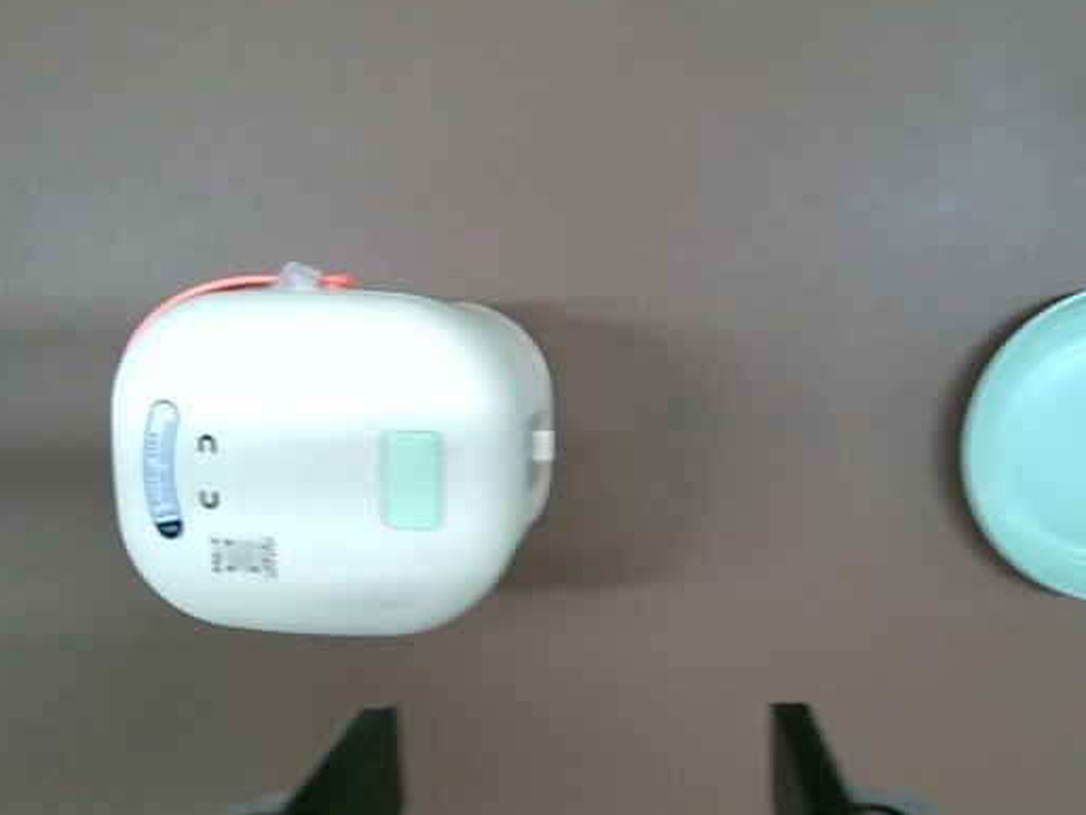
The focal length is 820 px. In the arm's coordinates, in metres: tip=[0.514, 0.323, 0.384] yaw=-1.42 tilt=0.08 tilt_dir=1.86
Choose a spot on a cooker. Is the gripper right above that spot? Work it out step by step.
Cooker: at (328, 459)
Where the gripper would land: (675, 432)
Offset right in the picture ≈ -0.145 m
Offset up in the picture ≈ 0.016 m (measured in the arm's xy plane; from this camera angle, the point appears below the landing spot)
Picture right, in the arm's axes = (cos(yaw), sin(yaw)) = (cos(-1.42), sin(-1.42)) = (0.150, -0.989)
Picture up, in the arm's axes = (-sin(yaw), cos(yaw)) = (0.989, 0.150)
Move = offset right × picture right + offset up × picture up = -0.145 × (0.150, -0.989) + 0.016 × (0.989, 0.150) = (-0.006, 0.146) m
New position = tip + move = (0.514, 0.323) + (-0.006, 0.146) = (0.508, 0.469) m
Length of the move = √((-0.006)² + 0.146²) = 0.146 m
Lined up (within 0.02 m)? 0.146 ≥ 0.02, so no
